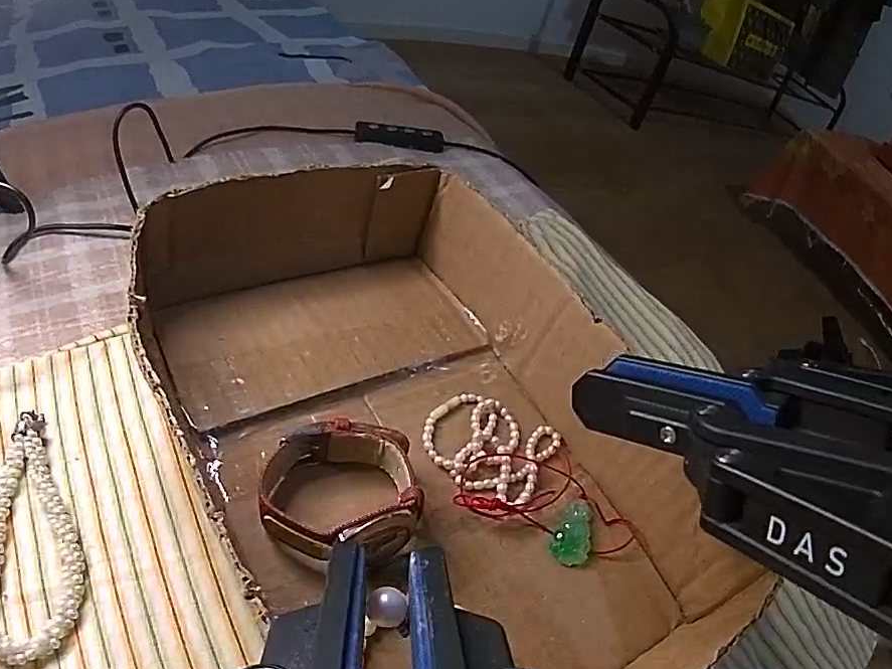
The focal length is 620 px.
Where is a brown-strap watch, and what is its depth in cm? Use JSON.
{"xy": [337, 440], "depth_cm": 24.1}
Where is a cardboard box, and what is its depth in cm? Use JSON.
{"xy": [354, 290], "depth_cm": 31.7}
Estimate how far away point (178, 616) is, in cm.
20.1
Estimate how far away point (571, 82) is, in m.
1.684
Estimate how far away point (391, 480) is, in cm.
25.0
